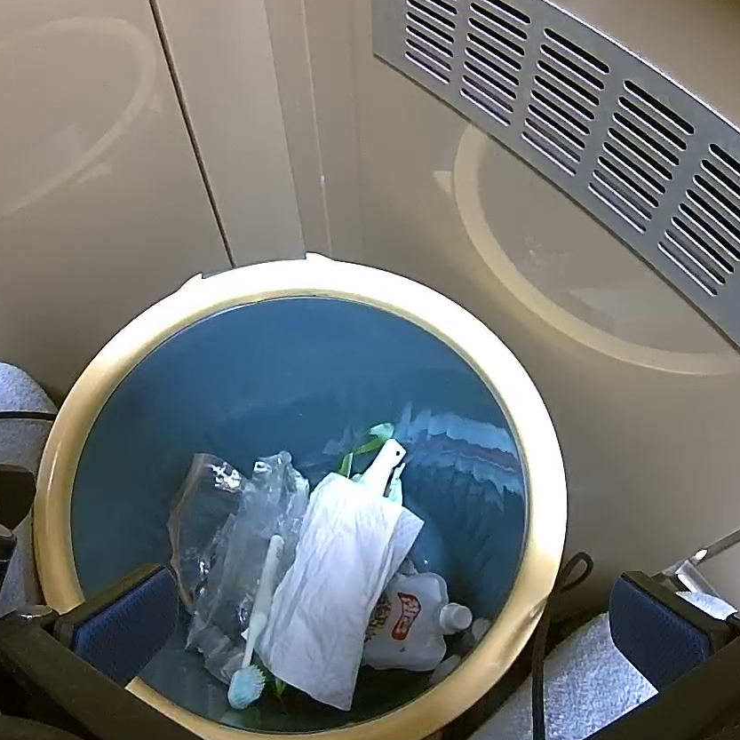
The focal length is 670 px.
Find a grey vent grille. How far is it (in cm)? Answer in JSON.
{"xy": [631, 146], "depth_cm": 22.6}
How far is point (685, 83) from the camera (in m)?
0.186
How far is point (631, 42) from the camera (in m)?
0.192
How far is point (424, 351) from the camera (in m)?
0.412
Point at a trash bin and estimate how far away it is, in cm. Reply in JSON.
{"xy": [256, 362], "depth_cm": 45.6}
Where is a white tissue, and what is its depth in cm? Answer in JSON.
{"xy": [354, 543], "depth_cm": 43.3}
